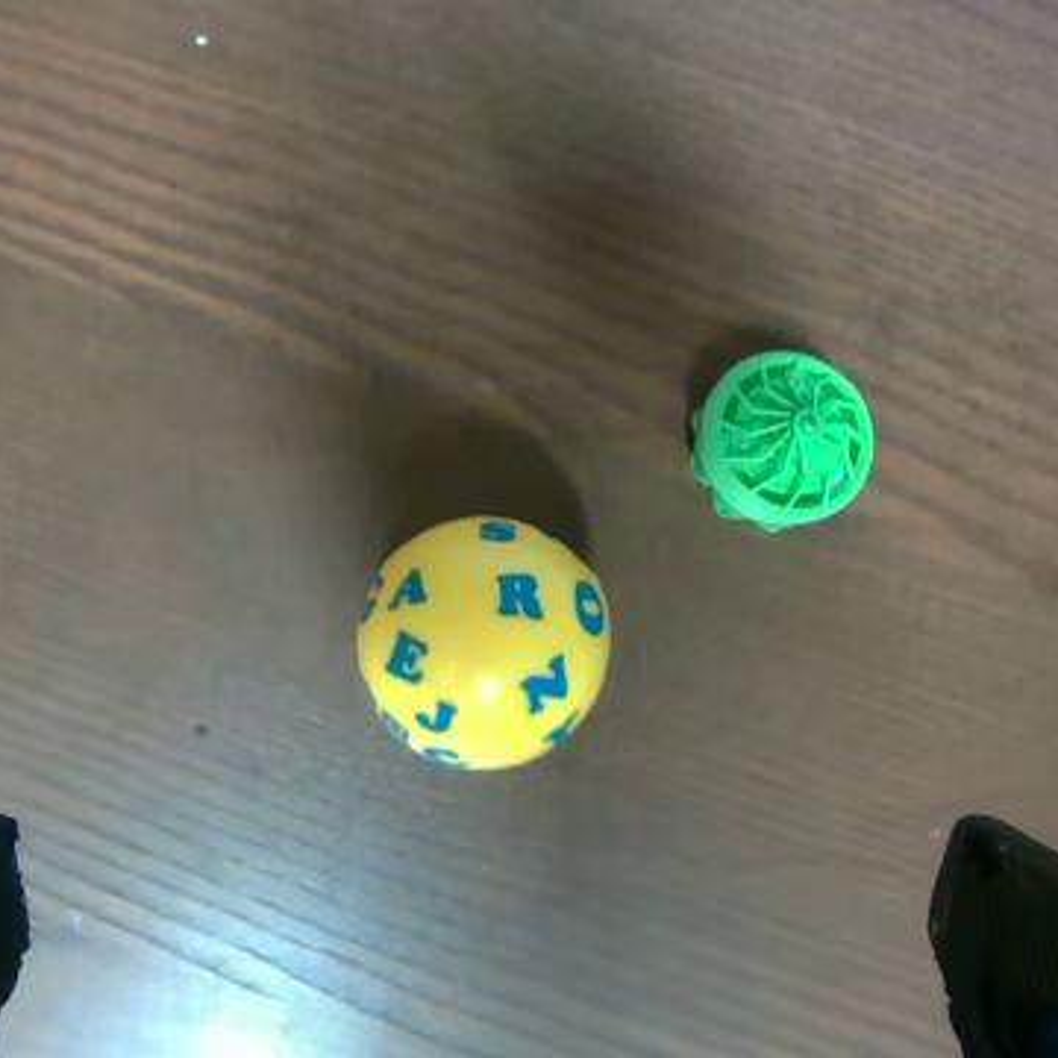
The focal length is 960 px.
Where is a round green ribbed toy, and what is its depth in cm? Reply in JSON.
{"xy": [783, 421], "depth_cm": 27.7}
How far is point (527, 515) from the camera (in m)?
0.296
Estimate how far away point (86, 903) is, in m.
0.269
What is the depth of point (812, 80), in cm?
32.7
